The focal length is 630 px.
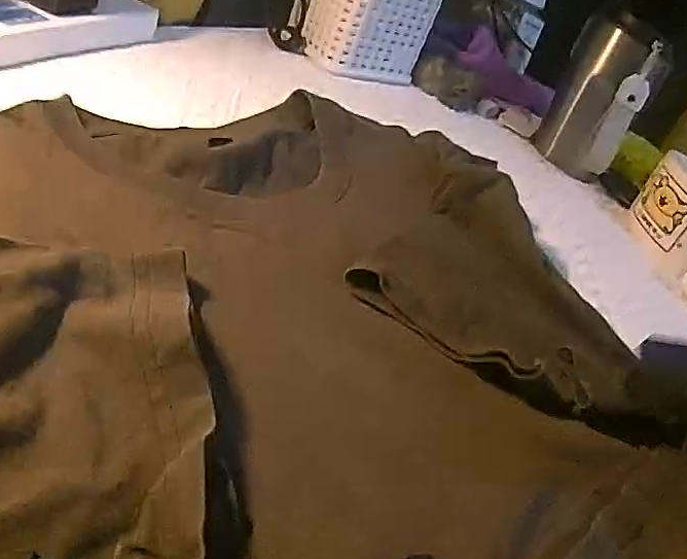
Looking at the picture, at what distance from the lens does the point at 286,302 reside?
0.27 metres

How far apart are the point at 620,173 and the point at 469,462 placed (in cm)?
48.4

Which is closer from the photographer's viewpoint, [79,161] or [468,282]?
[79,161]

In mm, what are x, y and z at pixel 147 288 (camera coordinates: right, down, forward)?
(-74, 2, 232)

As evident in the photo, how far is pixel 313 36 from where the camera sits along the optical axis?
541 millimetres

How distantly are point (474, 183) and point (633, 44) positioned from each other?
0.841 ft

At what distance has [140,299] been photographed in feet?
0.75

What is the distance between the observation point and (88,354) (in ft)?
0.67

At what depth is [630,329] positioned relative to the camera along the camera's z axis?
403mm

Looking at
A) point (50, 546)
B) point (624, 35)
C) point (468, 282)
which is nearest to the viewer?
point (50, 546)

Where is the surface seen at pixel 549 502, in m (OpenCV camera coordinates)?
(0.090, 0.089, 0.246)

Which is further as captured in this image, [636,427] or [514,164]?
[514,164]

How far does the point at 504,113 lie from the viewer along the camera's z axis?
60.3 cm

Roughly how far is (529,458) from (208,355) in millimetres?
144

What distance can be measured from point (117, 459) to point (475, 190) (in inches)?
10.69

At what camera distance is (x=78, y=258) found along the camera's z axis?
0.23 meters

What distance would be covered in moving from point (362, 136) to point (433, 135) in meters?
0.05

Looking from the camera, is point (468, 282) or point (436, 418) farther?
point (468, 282)

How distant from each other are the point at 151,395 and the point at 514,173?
0.40 meters

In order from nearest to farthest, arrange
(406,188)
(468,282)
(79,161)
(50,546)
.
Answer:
(50,546) → (79,161) → (468,282) → (406,188)

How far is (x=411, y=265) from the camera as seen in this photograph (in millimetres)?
333

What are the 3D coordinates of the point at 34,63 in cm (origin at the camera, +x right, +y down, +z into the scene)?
(-19.7, -15.5, 37.6)

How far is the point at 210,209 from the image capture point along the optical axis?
0.30 metres
